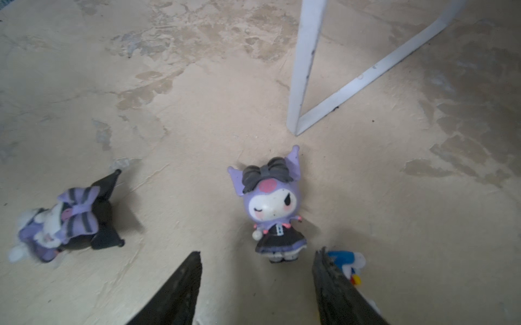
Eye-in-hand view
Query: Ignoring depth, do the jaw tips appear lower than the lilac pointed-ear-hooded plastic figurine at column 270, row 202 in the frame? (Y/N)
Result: Y
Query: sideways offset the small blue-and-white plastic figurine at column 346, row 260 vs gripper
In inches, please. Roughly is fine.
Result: Right by 2 in
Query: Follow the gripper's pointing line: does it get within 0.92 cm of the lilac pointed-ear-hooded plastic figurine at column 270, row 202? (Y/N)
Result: N
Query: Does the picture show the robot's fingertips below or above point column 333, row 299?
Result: Above
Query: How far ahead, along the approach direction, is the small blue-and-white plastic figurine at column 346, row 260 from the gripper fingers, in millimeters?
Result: 12 mm
